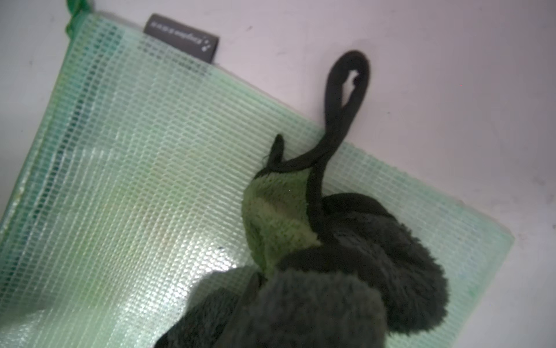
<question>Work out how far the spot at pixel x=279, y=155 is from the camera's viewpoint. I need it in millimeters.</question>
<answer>109 mm</answer>
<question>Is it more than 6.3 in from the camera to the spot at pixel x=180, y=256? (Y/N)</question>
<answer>N</answer>
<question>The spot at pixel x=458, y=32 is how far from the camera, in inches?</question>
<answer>4.3 in</answer>
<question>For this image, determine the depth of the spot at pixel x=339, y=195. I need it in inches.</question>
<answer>4.3 in</answer>
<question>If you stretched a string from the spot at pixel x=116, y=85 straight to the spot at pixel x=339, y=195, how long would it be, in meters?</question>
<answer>0.136 m</answer>
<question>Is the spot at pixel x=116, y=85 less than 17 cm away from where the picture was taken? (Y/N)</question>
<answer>Y</answer>
